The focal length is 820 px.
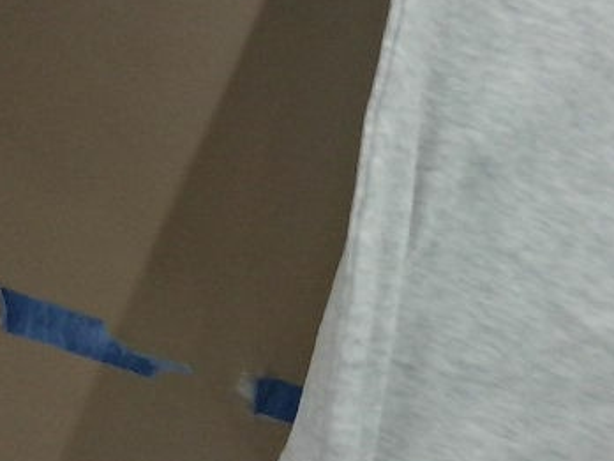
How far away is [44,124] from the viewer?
0.625 ft

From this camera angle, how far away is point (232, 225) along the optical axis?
20.7 centimetres

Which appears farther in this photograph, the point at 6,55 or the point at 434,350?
the point at 434,350

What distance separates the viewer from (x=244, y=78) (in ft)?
0.662

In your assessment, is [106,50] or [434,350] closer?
[106,50]

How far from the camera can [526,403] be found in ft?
0.745

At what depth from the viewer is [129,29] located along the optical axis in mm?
192

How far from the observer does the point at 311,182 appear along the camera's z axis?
21.0 cm

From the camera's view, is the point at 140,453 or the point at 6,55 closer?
the point at 6,55

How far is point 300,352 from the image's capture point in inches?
8.49

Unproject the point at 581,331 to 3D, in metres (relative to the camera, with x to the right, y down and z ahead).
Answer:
(0.073, 0.027, 0.226)

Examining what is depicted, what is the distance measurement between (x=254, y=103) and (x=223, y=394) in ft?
0.245

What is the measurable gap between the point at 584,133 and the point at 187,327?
117mm

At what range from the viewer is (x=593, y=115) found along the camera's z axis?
223mm

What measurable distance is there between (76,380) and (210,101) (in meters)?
0.076

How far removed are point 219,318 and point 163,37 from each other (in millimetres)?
71

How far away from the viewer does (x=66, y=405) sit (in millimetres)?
202

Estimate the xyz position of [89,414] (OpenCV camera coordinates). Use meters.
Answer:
(-0.054, 0.045, 0.204)

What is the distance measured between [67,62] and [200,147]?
0.038 metres

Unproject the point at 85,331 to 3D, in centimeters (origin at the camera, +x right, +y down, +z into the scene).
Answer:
(-5.4, 2.4, 20.0)
